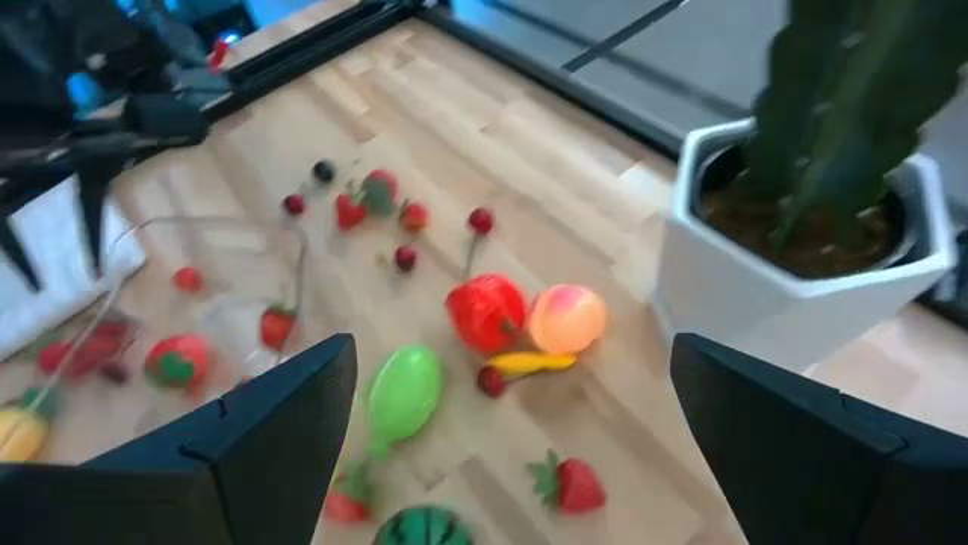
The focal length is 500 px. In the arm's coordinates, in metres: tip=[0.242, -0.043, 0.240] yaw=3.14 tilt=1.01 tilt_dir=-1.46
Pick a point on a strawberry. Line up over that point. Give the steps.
Strawberry: pixel (566, 479)
Spot straight below the gripper: (570, 534)
Offset right in the image ≈ 0.001 m
Offset up in the image ≈ 0.028 m
Image right, in the arm's axes = (cos(yaw), sin(yaw)) = (cos(3.14), sin(3.14)) = (-1.000, 0.002)
Image up, in the arm's axes = (-sin(yaw), cos(yaw)) = (-0.002, -1.000)
Move = offset right × image right + offset up × image up = 0.001 × (-1.000, 0.002) + 0.028 × (-0.002, -1.000) = (-0.001, -0.028) m
Goal = tip + move = (0.242, -0.043) + (-0.001, -0.028) = (0.241, -0.071) m
Distance to move = √((-0.001)² + (-0.028)²) = 0.028 m
Lined up already (within 0.02 m)? 0.028 ≥ 0.02, so no
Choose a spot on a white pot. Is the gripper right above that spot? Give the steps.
White pot: pixel (728, 297)
Spot straight below the gripper: (570, 534)
Offset right in the image ≈ 0.101 m
Offset up in the image ≈ 0.100 m
Image right, in the arm's axes = (cos(yaw), sin(yaw)) = (cos(3.14), sin(3.14)) = (-1.000, 0.002)
Image up, in the arm's axes = (-sin(yaw), cos(yaw)) = (-0.002, -1.000)
Move = offset right × image right + offset up × image up = 0.101 × (-1.000, 0.002) + 0.100 × (-0.002, -1.000) = (-0.101, -0.100) m
Goal = tip + move = (0.242, -0.043) + (-0.101, -0.100) = (0.141, -0.143) m
Distance to move = √((-0.101)² + (-0.100)²) = 0.142 m
Lined up (within 0.02 m)? 0.142 ≥ 0.02, so no
